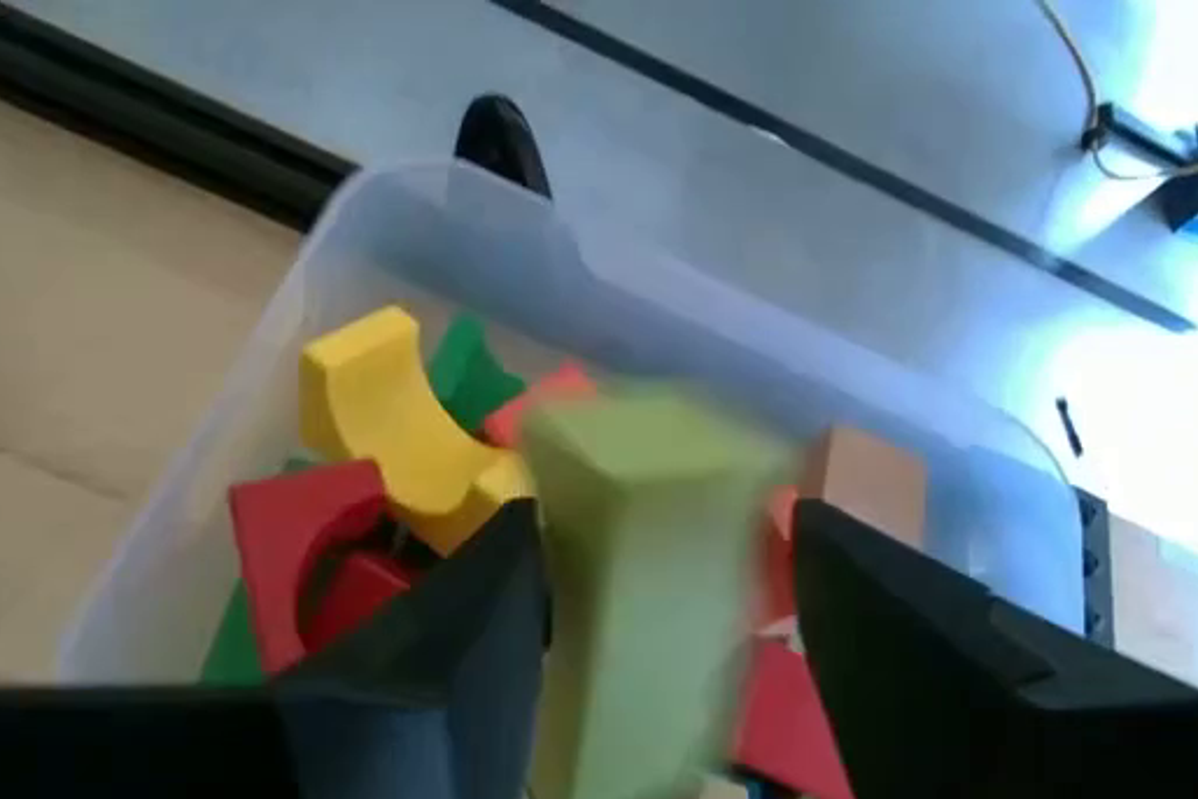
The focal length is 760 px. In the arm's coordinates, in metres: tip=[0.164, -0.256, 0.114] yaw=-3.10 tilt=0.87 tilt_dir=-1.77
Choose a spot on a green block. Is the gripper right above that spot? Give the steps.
Green block: pixel (646, 741)
Where the gripper would land: (669, 543)
Gap right in the picture ~ 0.001 m
Gap up in the picture ~ -0.026 m
Picture right, in the arm's axes = (cos(yaw), sin(yaw)) = (cos(-3.10), sin(-3.10)) = (-0.999, -0.042)
Picture up, in the arm's axes = (-sin(yaw), cos(yaw)) = (0.042, -0.999)
Move = gap right * picture right + gap up * picture up = 0.001 * (-0.999, -0.042) + (-0.026) * (0.042, -0.999) = (-0.002, 0.026) m
Goal = tip + move = (0.164, -0.256) + (-0.002, 0.026) = (0.162, -0.230) m
Length of the move = sqrt((-0.002)**2 + 0.026**2) = 0.026 m
Lined up (within 0.02 m)? 0.026 >= 0.02, so no
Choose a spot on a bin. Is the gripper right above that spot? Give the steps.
Bin: pixel (444, 243)
Where the gripper would land: (669, 543)
Gap right in the picture ~ -0.035 m
Gap up in the picture ~ 0.097 m
Picture right, in the arm's axes = (cos(yaw), sin(yaw)) = (cos(-3.10), sin(-3.10)) = (-0.999, -0.042)
Picture up, in the arm's axes = (-sin(yaw), cos(yaw)) = (0.042, -0.999)
Move = gap right * picture right + gap up * picture up = -0.035 * (-0.999, -0.042) + 0.097 * (0.042, -0.999) = (0.039, -0.095) m
Goal = tip + move = (0.164, -0.256) + (0.039, -0.095) = (0.203, -0.351) m
Length of the move = sqrt(0.039**2 + (-0.095)**2) = 0.103 m
Lined up (within 0.02 m)? 0.103 >= 0.02, so no
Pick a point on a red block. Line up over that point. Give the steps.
Red block: pixel (304, 511)
Where the gripper would land: (669, 543)
Gap right in the picture ~ -0.056 m
Gap up in the picture ~ 0.019 m
Picture right, in the arm's axes = (cos(yaw), sin(yaw)) = (cos(-3.10), sin(-3.10)) = (-0.999, -0.042)
Picture up, in the arm's axes = (-sin(yaw), cos(yaw)) = (0.042, -0.999)
Move = gap right * picture right + gap up * picture up = -0.056 * (-0.999, -0.042) + 0.019 * (0.042, -0.999) = (0.057, -0.017) m
Goal = tip + move = (0.164, -0.256) + (0.057, -0.017) = (0.221, -0.273) m
Length of the move = sqrt(0.057**2 + (-0.017)**2) = 0.059 m
Lined up before the move (within 0.02 m)? 0.059 >= 0.02, so no
